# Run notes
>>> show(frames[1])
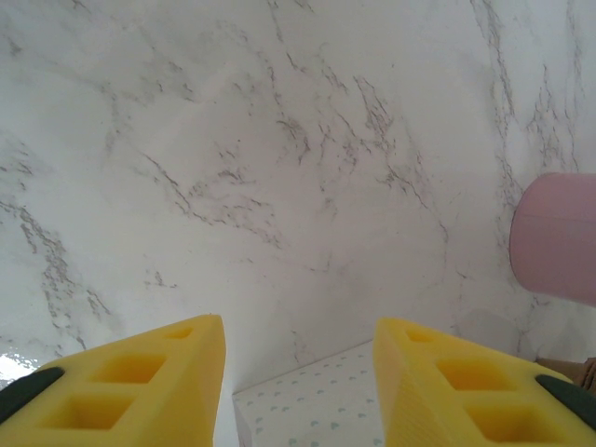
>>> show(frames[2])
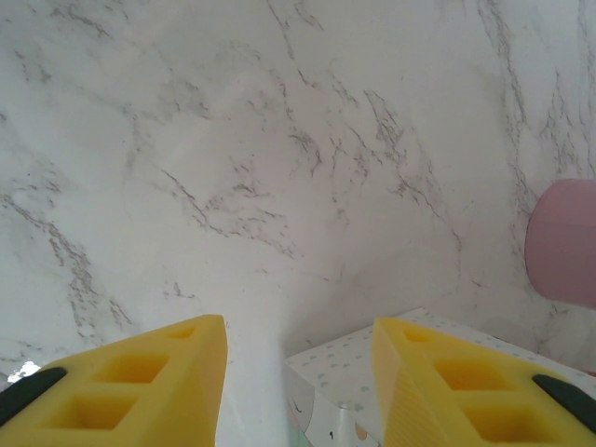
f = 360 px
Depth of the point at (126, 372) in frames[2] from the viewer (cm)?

7.1 centimetres

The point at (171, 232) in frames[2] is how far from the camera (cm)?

17.7 centimetres

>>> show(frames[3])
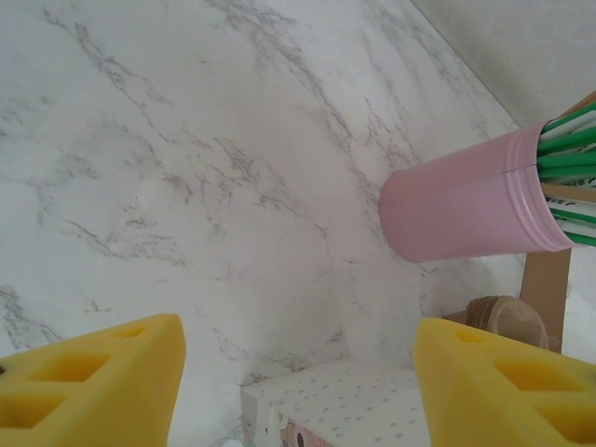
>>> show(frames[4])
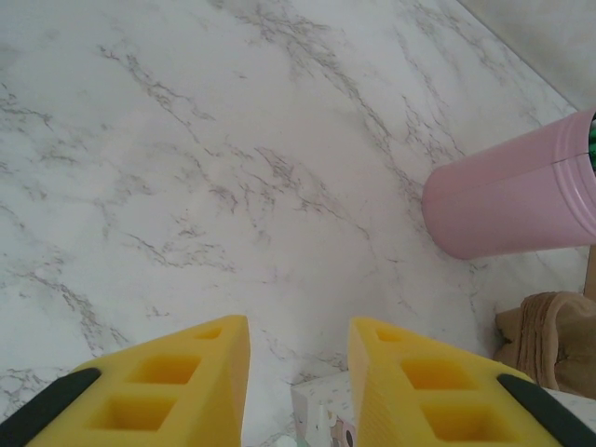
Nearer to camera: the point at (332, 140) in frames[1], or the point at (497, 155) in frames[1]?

the point at (332, 140) in frames[1]

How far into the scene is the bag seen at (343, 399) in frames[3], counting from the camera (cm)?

22.2 centimetres

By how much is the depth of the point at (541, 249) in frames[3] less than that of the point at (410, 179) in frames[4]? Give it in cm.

9.5 centimetres

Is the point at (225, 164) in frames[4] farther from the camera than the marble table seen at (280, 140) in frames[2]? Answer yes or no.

yes

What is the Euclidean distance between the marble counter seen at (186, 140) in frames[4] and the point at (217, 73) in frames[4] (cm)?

6.8 centimetres

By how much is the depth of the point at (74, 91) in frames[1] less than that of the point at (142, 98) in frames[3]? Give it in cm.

12.2 centimetres

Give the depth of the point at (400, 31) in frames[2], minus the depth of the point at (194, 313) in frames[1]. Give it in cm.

3.7 centimetres

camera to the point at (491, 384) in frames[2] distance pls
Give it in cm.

6.5 centimetres

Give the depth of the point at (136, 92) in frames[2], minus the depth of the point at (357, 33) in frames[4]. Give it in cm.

-21.8 centimetres

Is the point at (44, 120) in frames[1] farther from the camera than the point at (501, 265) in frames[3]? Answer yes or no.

no

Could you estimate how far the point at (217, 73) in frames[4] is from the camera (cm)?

30.9 centimetres

